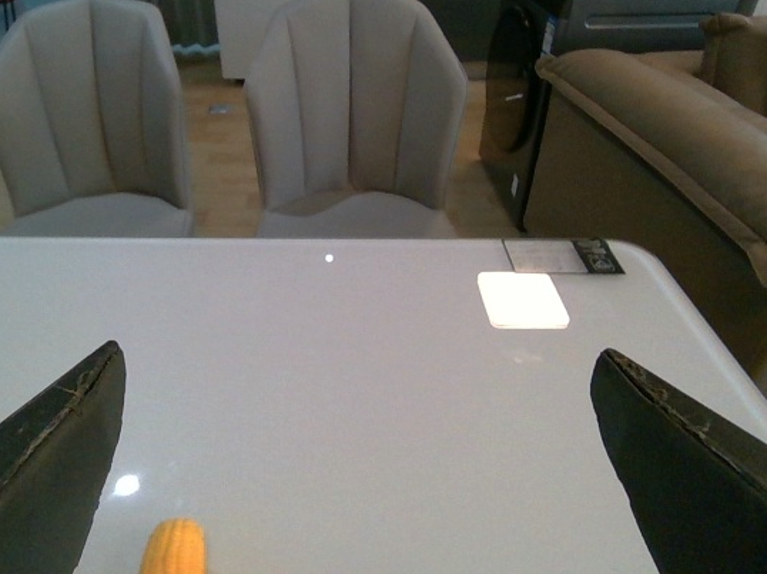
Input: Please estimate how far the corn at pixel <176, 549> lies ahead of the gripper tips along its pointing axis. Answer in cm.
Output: Only counting the approach direction, the corn at pixel <176, 549> is forward of the fingertip plane by 14.2 centimeters.
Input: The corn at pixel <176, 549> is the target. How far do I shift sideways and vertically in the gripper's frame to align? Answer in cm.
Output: To center the corn at pixel <176, 549> on the tool axis, the gripper moves 9.7 centimeters to the left and 29.2 centimeters down.
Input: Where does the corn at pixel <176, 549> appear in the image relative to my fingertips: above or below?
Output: In the image, the corn at pixel <176, 549> is below the fingertips.
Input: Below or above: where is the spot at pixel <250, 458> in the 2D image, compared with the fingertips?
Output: The spot at pixel <250, 458> appears below the fingertips in the 2D image.
